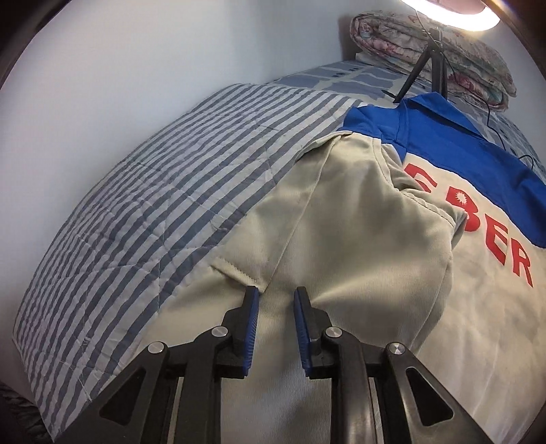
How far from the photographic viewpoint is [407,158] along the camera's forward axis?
0.178 meters

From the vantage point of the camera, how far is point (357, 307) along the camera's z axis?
0.098 meters

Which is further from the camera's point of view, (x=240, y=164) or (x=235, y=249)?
(x=240, y=164)

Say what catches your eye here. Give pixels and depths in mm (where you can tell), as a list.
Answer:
- tripod [436, 69]
- folded-in sleeve [369, 212]: 123 mm

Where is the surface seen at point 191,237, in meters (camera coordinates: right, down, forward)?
(-0.067, 0.001, 0.162)

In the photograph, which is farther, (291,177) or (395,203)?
(291,177)

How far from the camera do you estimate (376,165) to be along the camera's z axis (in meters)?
0.135

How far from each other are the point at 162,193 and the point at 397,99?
1.512ft

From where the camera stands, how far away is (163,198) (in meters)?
0.194

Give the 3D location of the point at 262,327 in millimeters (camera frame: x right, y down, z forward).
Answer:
(-7, 51, 109)

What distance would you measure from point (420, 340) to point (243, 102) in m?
0.399

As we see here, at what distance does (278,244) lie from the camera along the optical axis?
0.421ft

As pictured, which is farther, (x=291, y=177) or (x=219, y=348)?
(x=291, y=177)

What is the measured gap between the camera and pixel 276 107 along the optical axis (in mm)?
283

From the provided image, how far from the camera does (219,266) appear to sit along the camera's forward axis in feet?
0.423

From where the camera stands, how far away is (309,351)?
70 millimetres

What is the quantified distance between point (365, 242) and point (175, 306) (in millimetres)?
129

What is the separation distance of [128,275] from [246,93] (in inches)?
14.60
